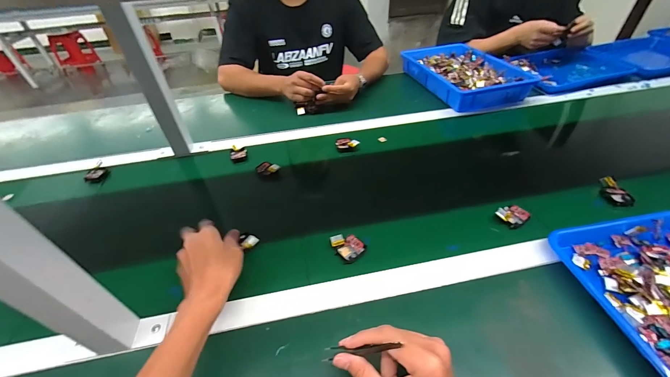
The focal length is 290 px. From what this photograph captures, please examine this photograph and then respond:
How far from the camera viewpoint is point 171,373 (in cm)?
26.6

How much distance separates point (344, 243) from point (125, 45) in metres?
0.523

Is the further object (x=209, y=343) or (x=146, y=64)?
(x=146, y=64)

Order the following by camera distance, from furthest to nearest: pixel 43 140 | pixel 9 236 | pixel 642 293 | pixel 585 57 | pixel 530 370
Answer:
pixel 585 57 → pixel 43 140 → pixel 642 293 → pixel 530 370 → pixel 9 236

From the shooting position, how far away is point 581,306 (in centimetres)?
37.6

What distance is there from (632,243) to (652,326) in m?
0.140

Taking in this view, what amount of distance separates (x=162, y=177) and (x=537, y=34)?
3.769 ft

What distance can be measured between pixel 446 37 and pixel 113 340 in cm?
133.1

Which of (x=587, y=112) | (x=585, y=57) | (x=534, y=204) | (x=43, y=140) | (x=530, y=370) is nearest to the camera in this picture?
(x=530, y=370)

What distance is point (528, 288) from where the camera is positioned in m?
0.402

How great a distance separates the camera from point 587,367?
33.5 cm

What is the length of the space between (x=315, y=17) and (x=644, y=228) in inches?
36.73

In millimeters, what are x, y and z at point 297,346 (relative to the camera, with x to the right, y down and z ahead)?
(-47, 200, 363)

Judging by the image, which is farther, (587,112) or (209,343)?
(587,112)

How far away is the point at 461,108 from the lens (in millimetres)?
766

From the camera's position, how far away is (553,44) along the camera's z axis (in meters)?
0.933

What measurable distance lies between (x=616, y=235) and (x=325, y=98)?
655mm

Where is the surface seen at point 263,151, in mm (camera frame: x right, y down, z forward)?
(-171, -88, 688)

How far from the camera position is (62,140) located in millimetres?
768

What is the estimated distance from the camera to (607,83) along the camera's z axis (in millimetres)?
871

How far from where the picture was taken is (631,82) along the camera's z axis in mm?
860

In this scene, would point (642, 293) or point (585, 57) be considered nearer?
point (642, 293)

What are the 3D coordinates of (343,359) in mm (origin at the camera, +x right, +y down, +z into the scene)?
(9, 174, 293)
